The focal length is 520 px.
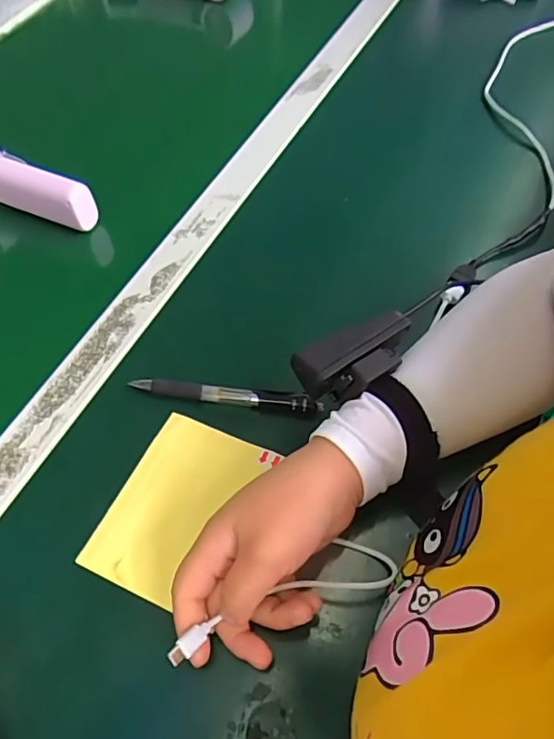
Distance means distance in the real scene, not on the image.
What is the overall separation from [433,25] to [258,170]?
1.095ft

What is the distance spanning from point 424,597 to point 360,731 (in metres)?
0.067

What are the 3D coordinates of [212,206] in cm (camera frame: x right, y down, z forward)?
(-6.0, -14.5, 50.6)

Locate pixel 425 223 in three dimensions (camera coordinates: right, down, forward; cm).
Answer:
(13.8, -13.0, 51.1)

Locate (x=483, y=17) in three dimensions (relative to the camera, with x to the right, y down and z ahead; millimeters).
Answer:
(241, -404, 678)

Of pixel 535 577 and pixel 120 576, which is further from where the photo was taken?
pixel 120 576

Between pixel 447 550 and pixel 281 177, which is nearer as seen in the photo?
pixel 447 550

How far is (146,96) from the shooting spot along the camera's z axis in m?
0.756

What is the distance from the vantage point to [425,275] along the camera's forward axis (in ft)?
1.670

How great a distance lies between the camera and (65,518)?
333 millimetres

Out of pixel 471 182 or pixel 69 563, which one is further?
pixel 471 182

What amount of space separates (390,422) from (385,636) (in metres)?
0.112

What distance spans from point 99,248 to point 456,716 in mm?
478

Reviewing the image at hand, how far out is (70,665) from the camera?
0.288 m

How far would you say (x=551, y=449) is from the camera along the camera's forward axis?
0.824 ft

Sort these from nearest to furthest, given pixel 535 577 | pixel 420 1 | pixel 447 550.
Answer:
pixel 535 577 → pixel 447 550 → pixel 420 1

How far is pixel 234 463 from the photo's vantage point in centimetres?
35.1

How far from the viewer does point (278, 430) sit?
381mm

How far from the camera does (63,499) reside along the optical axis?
1.122ft

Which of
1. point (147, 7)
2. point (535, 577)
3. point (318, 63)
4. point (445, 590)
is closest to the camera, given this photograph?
point (535, 577)

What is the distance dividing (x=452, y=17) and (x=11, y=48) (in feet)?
1.818

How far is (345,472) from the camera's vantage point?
0.273 meters

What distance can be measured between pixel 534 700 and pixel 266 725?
156 millimetres
